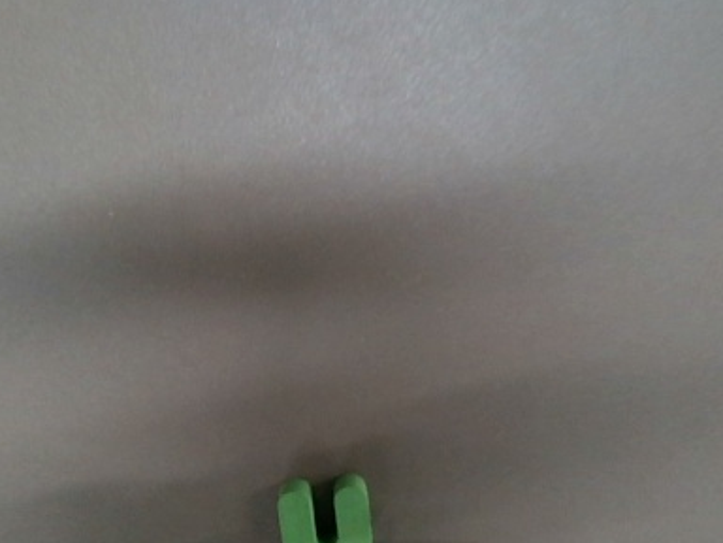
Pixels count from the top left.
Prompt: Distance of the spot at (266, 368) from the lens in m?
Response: 0.184 metres

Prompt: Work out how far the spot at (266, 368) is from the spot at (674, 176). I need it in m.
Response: 0.110 metres

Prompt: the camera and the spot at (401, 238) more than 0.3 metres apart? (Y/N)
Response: N

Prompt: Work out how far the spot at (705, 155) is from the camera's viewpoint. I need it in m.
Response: 0.179 metres

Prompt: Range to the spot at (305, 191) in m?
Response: 0.177 metres

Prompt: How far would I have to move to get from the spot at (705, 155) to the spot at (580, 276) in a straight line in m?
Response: 0.040 metres

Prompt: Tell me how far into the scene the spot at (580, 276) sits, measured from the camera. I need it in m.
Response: 0.182 metres

